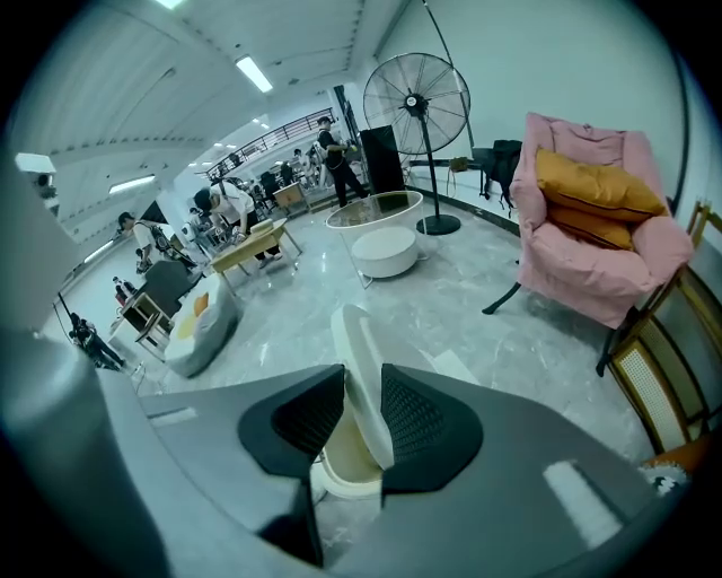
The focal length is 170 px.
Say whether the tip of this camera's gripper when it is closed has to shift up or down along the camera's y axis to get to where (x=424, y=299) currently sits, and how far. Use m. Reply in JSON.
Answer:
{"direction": "down", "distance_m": 0.052}

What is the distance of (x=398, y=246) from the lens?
40.56 inches

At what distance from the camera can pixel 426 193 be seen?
91.59 inches

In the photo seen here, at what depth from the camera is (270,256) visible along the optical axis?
7.360 feet

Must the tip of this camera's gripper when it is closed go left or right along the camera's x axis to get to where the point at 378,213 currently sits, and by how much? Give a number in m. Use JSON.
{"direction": "right", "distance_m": 0.104}

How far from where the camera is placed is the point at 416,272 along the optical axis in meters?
1.116

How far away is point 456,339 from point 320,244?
1803 millimetres

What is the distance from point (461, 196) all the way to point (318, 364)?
203.0 centimetres

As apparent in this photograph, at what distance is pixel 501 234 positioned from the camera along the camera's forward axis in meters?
1.157

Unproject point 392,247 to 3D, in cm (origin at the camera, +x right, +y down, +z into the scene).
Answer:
(19.0, -20.8, 102.8)

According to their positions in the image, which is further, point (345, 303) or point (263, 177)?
point (263, 177)

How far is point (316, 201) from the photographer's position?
393.8cm

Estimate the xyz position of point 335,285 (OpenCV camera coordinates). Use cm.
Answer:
(-19.9, 2.9, 129.0)

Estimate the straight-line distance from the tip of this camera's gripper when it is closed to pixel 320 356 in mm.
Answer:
831

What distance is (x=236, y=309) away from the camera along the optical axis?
1.295 meters

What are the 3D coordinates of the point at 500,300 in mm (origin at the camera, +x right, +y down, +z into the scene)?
(630, 89, 638)

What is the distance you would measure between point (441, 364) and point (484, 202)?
1.673 m

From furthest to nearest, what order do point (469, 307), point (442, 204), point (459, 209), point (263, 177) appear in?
1. point (263, 177)
2. point (442, 204)
3. point (459, 209)
4. point (469, 307)

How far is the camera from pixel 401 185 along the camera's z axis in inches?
81.10

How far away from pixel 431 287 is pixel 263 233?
4.989 ft

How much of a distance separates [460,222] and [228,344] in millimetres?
2334

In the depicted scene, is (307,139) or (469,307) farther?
(307,139)

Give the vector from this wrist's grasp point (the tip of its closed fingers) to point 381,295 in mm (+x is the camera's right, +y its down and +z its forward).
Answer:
(136, 35, 948)

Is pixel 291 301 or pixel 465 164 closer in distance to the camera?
pixel 291 301

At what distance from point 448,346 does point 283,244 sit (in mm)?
2548

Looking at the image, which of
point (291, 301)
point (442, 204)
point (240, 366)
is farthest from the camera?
point (442, 204)

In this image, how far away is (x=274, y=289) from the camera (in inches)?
60.40
